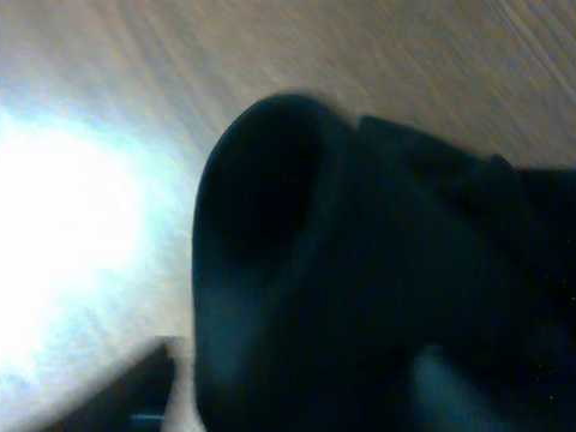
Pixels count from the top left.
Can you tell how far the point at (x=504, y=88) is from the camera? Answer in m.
0.184
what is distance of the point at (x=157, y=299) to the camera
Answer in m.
0.227
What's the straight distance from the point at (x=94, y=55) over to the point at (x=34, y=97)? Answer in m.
0.053
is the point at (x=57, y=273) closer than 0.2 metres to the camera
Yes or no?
No
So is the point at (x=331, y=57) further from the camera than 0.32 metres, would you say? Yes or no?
No
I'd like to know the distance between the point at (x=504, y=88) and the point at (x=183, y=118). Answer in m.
0.172
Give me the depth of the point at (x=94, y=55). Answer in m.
0.251
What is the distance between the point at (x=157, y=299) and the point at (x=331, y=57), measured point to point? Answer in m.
0.168
